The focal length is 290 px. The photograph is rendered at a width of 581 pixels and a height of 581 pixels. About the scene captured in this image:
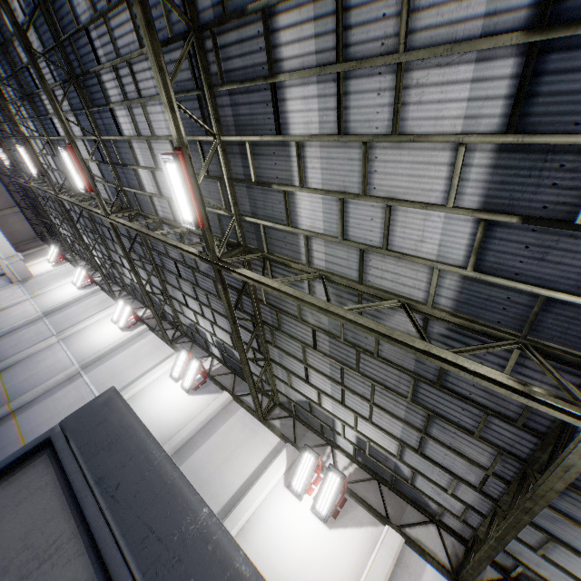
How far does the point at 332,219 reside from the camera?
590 centimetres

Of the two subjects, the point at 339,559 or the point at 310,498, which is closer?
the point at 339,559

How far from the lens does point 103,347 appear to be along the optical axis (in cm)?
1700

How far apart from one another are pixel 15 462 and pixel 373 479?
10.9m

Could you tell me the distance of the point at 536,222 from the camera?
3703 mm

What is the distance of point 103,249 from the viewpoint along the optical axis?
20453mm

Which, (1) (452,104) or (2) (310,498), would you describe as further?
(2) (310,498)

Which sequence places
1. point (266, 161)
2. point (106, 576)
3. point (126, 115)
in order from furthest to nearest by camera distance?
point (126, 115) > point (266, 161) > point (106, 576)

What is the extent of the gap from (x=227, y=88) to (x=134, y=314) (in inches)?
676

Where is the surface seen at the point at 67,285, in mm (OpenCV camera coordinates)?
(-18197, -408, 23719)

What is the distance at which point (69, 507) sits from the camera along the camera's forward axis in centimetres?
143

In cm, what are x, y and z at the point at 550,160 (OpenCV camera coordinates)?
(303, -152, 339)

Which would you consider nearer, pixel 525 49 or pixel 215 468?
pixel 525 49

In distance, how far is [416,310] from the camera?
17.9 feet

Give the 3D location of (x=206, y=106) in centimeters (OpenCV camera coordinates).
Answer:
(-187, -408, 645)

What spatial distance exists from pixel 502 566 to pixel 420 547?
6.74 feet

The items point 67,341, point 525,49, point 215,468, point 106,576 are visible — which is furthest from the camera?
point 67,341

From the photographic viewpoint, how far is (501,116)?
3.48m

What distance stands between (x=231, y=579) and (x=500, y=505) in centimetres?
821

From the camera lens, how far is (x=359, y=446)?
988 centimetres

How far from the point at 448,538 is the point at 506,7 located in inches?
465

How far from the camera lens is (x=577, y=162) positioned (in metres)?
3.25

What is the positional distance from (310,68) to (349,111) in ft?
3.11
